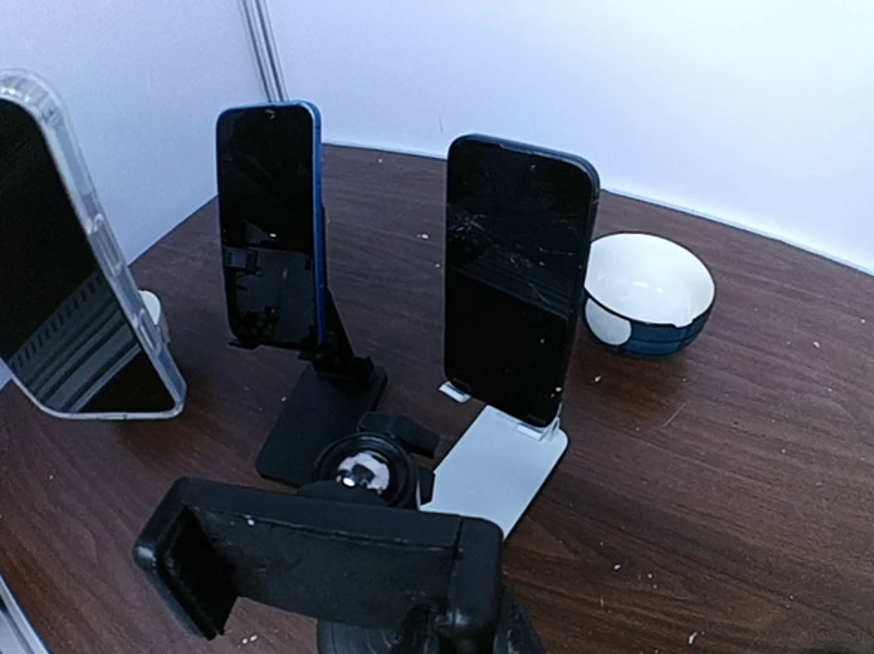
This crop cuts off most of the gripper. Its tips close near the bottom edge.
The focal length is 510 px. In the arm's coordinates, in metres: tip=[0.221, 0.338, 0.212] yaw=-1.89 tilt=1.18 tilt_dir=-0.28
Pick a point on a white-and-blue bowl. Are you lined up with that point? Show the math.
White-and-blue bowl: at (651, 291)
Going straight down, the gripper lands at: (465, 624)
Offset right in the image ≈ 0.148 m
Offset up in the image ≈ 0.302 m
Image right, in the arm's axes = (cos(yaw), sin(yaw)) = (cos(-1.89), sin(-1.89)) = (-0.314, -0.949)
Image up, in the arm's axes = (-sin(yaw), cos(yaw)) = (0.949, -0.314)
Move = offset right · image right + offset up · image up = 0.148 · (-0.314, -0.949) + 0.302 · (0.949, -0.314) = (0.240, -0.235) m
New position = tip + move = (0.221, 0.338) + (0.240, -0.235) = (0.461, 0.103) m
Length of the move = √(0.240² + (-0.235)²) = 0.336 m
Lined up (within 0.02 m)? 0.336 ≥ 0.02, so no
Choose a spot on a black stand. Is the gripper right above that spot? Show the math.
Black stand: at (339, 388)
Going straight down, the gripper lands at: (465, 624)
Offset right in the image ≈ -0.115 m
Offset up in the image ≈ 0.227 m
Image right, in the arm's axes = (cos(yaw), sin(yaw)) = (cos(-1.89), sin(-1.89)) = (-0.314, -0.949)
Image up, in the arm's axes = (-sin(yaw), cos(yaw)) = (0.949, -0.314)
Move = offset right · image right + offset up · image up = -0.115 · (-0.314, -0.949) + 0.227 · (0.949, -0.314) = (0.252, 0.038) m
New position = tip + move = (0.221, 0.338) + (0.252, 0.038) = (0.473, 0.376) m
Length of the move = √(0.252² + 0.038²) = 0.255 m
Lined up (within 0.02 m)? 0.255 ≥ 0.02, so no
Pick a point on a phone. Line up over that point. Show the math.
Phone: at (521, 200)
Going straight down, the gripper lands at: (465, 624)
Offset right in the image ≈ 0.025 m
Offset up in the image ≈ 0.165 m
Image right, in the arm's axes = (cos(yaw), sin(yaw)) = (cos(-1.89), sin(-1.89)) = (-0.314, -0.949)
Image up, in the arm's axes = (-sin(yaw), cos(yaw)) = (0.949, -0.314)
Move = offset right · image right + offset up · image up = 0.025 · (-0.314, -0.949) + 0.165 · (0.949, -0.314) = (0.149, -0.076) m
New position = tip + move = (0.221, 0.338) + (0.149, -0.076) = (0.370, 0.262) m
Length of the move = √(0.149² + (-0.076)²) = 0.167 m
Lined up to begin with (within 0.02 m)? 0.167 ≥ 0.02, so no
